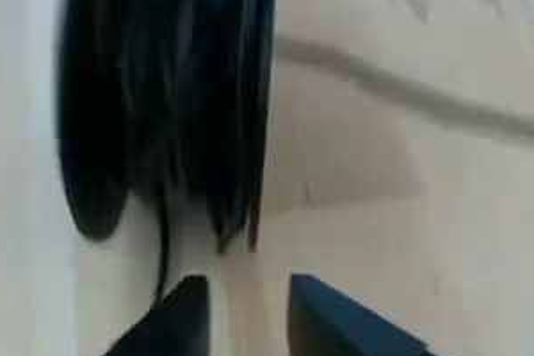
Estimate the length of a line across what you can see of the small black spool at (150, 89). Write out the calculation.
True size ≈ 4.1 cm
Endpoints: (57, 89), (267, 89)
Apparent size = 267 - 57 = 210 px
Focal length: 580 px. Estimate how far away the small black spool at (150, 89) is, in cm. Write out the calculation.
Distance = focal length · true size / apparent size = 580 · 4.1 / 210 = 11.3 cm
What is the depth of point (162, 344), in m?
0.075
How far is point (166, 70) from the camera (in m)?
0.111
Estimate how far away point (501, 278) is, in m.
0.132
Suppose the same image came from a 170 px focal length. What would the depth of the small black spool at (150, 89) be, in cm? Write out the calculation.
Distance = focal length · true size / apparent size = 170 · 4.1 / 210 = 3.3 cm
